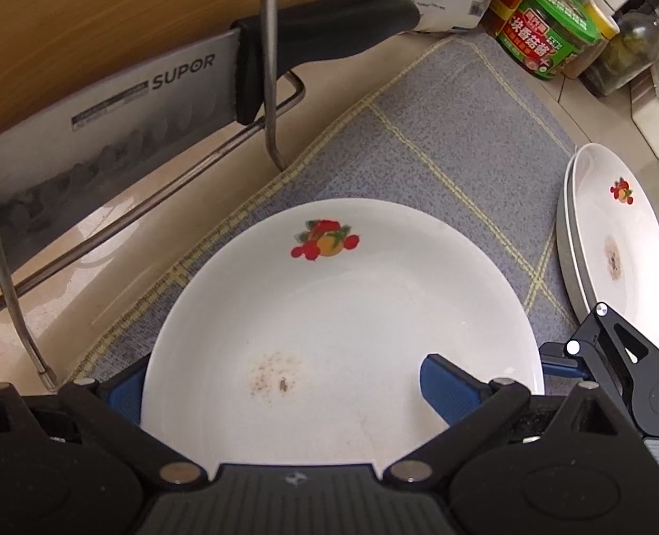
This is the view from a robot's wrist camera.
**Q: distance between pixel 16,192 and the white plate located at 342,322, in meters? No need to be exact.**
0.14 m

**Q: distance between pixel 454,332 and pixel 215,381, in meters? No need to be exact.**
0.11 m

**Q: distance between pixel 322,117 and the brown speckled stain located at 273,374, in meters? No need to be exact.**
0.14 m

**Q: distance between pixel 376,184 and pixel 305,379, in meters? No need to be exact.**
0.11 m

**Depth comparison between pixel 322,117 and the brown speckled stain located at 273,374: which is farther?**
Pixel 322,117

